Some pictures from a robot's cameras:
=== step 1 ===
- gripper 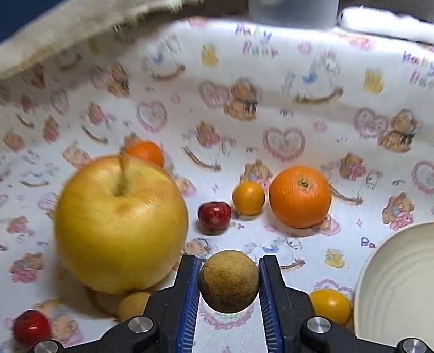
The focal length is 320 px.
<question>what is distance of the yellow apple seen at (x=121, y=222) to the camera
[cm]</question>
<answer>16.2 cm</answer>
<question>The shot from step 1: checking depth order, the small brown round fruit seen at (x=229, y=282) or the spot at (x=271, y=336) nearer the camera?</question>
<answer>The spot at (x=271, y=336)</answer>
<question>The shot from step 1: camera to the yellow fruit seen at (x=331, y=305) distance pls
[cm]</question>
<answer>16.1 cm</answer>
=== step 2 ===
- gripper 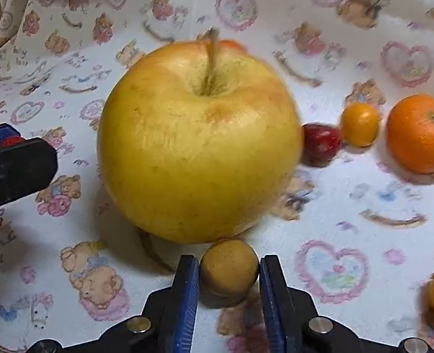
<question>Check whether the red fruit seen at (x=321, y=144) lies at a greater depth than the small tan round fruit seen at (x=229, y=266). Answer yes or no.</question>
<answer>Yes</answer>
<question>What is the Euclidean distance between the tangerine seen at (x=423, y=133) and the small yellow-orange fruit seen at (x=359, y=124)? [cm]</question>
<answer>4.0 cm</answer>
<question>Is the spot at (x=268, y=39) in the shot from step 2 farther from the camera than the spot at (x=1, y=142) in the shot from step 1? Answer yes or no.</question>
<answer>No</answer>
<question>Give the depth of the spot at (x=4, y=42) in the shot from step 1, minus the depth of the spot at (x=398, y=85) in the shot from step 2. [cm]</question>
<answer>7.8 cm</answer>
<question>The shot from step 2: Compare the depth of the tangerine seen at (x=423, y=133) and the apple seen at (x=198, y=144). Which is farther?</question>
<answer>The tangerine</answer>
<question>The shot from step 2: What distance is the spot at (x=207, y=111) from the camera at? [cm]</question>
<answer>10.5 cm</answer>
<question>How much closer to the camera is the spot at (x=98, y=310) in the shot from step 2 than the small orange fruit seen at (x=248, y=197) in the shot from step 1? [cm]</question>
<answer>12.7 cm</answer>
